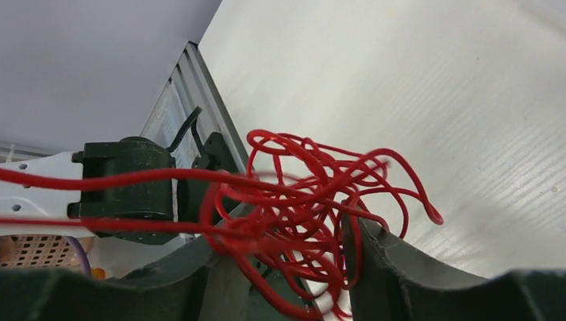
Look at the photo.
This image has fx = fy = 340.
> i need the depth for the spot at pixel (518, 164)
18.9 cm, roughly.
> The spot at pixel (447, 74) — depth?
Roughly 23.1 cm.
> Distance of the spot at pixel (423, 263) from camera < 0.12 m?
yes
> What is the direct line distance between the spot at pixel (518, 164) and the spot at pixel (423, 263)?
Estimated: 15.3 cm.
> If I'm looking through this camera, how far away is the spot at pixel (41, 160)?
Maybe 28.7 cm.
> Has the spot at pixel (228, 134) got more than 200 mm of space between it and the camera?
yes
